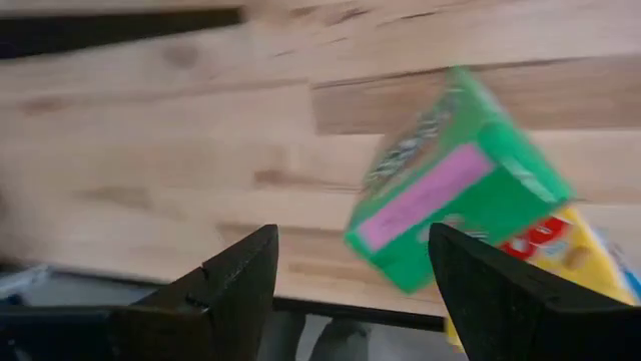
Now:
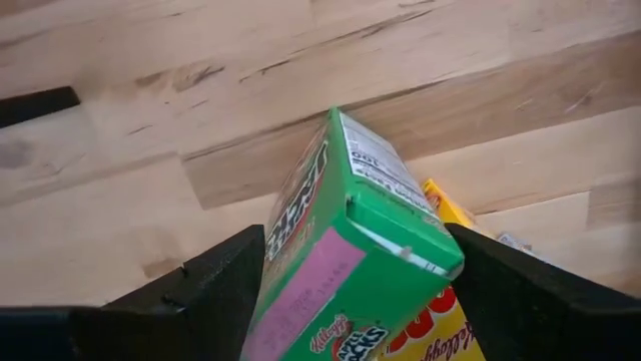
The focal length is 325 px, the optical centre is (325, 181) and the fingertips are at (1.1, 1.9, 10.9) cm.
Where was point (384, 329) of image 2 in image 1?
[487, 235]
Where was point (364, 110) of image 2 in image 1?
[490, 74]
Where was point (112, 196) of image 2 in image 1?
[246, 107]
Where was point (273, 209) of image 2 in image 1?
[377, 147]
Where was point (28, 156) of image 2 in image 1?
[195, 61]
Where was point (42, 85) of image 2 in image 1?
[220, 2]
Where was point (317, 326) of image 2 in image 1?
[428, 221]
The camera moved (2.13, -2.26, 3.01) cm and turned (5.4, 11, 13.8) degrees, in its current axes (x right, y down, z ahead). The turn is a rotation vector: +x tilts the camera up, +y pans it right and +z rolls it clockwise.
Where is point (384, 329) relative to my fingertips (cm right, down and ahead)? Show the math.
In image 1: (487, 235)
Lens distortion: small
Corrected for the turn = (487, 235) rotated by (-5.4, -11, -13.8) degrees = (428, 231)
Parallax in y = 231 − 329 = -98 px
Pixels from centre = 231 − 181 = 50 px
Depth = (focal length × move down − pixels from centre × move ahead) ÷ parallax = (325 × (-2.26) − 50 × 3.01) ÷ (-98) = (-734.5 − 150.5) ÷ (-98) = -885 ÷ (-98) = 9.0 cm
Right of the camera = (x − centre x) × depth ÷ focal length = (384 − 325) × 9.0 ÷ 325 = 1.6 cm
Down from the camera = (y − centre y) × depth ÷ focal length = (329 − 181) × 9.0 ÷ 325 = 4.1 cm
Offset = (right, down, depth) − fingertips = (1.6, 4.1, 9.0) − (1.1, 1.9, 10.9) = (0.5, 2.2, -1.9) cm
Would closing now pinch that exact spot? maybe
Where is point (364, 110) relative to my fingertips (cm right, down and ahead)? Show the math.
In image 1: (490, 74)
Lens distortion: small, but the parallax is too slight for a reliable depth
Estimated depth ≈ 19.1 cm
Right of the camera = (x − centre x) × depth ÷ focal length = (364 − 325) × 19.1 ÷ 325 = 2.3 cm
Down from the camera = (y − centre y) × depth ÷ focal length = (110 − 181) × 19.1 ÷ 325 = -4.2 cm
Offset = (right, down, depth) − fingertips = (2.3, -4.2, 19.1) − (1.1, 1.9, 10.9) = (1.2, -6.1, 8.2) cm
Would closing now pinch that exact spot? no
